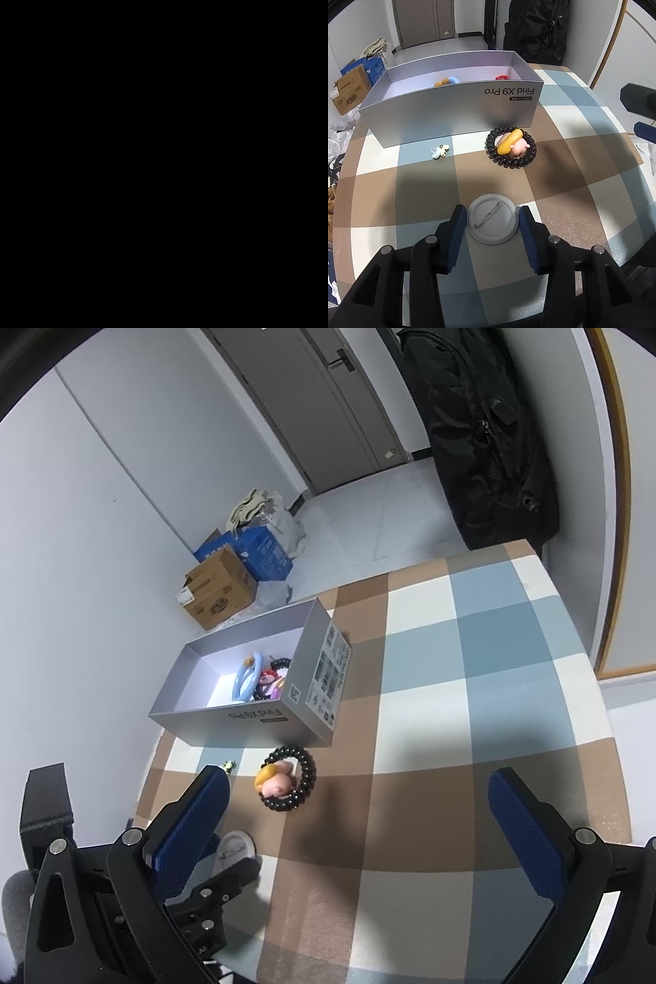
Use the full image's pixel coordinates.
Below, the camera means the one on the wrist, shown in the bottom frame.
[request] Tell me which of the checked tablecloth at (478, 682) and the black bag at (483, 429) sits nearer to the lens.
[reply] The checked tablecloth.
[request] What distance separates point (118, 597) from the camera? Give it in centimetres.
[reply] That's 95.2 centimetres.
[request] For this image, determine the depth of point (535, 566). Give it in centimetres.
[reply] 22.2 centimetres, roughly.
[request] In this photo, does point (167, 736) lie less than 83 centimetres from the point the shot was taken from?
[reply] yes
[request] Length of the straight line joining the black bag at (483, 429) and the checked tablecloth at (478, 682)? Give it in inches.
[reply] approx 12.7 inches
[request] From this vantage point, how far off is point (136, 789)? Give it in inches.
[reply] It's 34.4 inches away.
